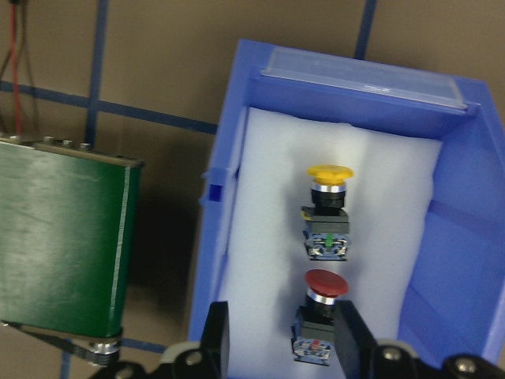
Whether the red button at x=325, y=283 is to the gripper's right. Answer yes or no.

yes

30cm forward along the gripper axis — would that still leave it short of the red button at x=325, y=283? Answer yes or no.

no

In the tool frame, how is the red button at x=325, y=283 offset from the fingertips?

right by 5.0cm, down by 4.2cm, forward by 15.5cm

